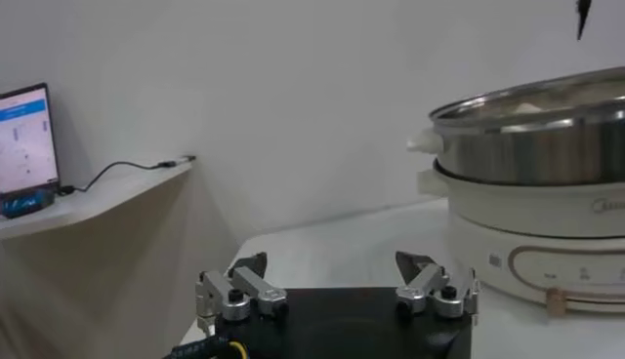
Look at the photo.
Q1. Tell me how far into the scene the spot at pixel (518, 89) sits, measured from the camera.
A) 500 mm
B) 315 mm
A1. A)

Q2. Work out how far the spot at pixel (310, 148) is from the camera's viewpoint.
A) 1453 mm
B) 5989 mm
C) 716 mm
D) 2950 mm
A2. C)

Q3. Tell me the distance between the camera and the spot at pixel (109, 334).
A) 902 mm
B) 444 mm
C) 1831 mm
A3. A)

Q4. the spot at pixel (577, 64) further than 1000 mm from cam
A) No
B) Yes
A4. A)

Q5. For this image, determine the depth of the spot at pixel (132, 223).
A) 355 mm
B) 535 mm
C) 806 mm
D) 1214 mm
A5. C)

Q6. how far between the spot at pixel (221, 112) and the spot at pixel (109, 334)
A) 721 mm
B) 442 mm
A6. A)

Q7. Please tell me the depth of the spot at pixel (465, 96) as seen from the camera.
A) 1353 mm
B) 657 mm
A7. B)

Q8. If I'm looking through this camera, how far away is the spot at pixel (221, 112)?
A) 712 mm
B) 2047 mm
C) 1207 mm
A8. A)

